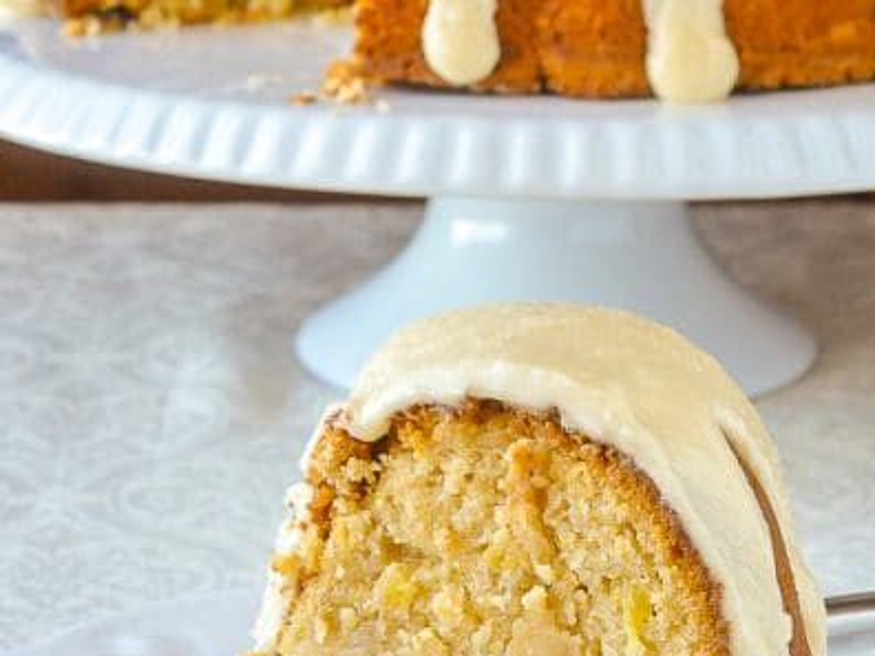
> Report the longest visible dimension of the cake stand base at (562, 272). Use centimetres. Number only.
12.3
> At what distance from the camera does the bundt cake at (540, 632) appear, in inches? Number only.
25.8
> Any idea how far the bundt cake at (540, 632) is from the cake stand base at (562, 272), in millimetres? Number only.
340
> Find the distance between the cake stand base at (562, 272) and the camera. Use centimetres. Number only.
98.4
